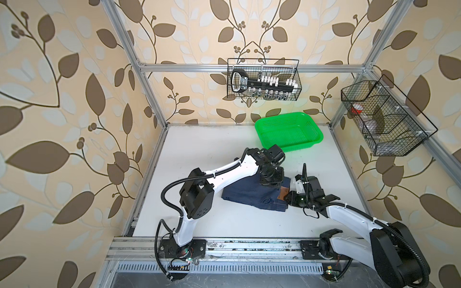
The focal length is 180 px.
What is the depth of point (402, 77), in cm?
74.0
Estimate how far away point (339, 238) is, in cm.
61.7
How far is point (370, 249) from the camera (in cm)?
49.8
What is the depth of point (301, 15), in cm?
76.8
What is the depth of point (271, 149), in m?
0.670
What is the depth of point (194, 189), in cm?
52.8
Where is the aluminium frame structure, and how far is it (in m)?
(436, 147), 0.587 m
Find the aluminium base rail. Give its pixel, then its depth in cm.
(130, 255), 74.1 cm
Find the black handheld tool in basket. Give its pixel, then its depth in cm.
(240, 82), 86.7 cm
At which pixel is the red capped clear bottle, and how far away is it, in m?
(357, 109), 0.824 m
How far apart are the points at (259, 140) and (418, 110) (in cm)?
67.0
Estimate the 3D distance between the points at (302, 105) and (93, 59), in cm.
108.0
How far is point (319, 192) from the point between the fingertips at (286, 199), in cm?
22.5
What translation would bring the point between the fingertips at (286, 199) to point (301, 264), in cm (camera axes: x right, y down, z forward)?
1.4, 21.3, -17.0
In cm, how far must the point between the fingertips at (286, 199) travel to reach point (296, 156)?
28.8
